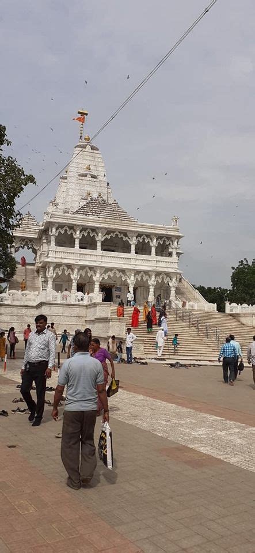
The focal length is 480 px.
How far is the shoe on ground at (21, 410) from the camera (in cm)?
865.6
